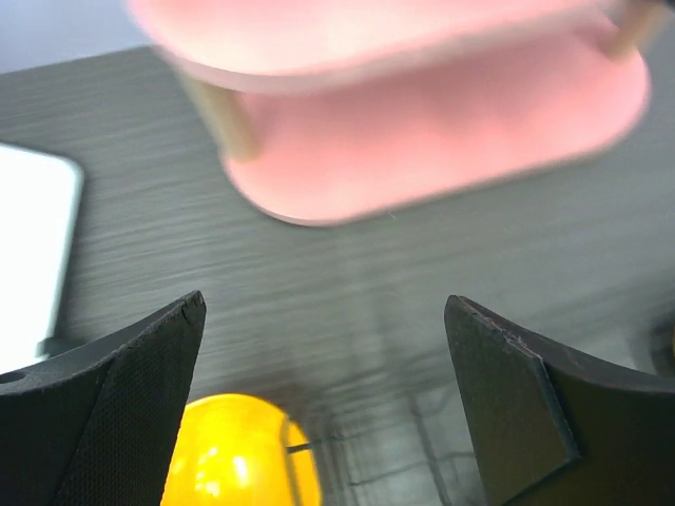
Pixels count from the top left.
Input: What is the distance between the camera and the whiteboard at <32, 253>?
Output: Roughly 34.6 centimeters from the viewpoint.
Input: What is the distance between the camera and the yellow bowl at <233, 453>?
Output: Roughly 30.8 centimeters from the viewpoint.
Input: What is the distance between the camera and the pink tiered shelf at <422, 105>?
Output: Roughly 37.4 centimeters from the viewpoint.
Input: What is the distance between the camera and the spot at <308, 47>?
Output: Roughly 19.7 centimeters from the viewpoint.
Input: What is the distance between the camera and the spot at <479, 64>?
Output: Roughly 38.6 centimeters from the viewpoint.
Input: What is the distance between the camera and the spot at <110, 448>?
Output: Roughly 8.6 centimeters from the viewpoint.
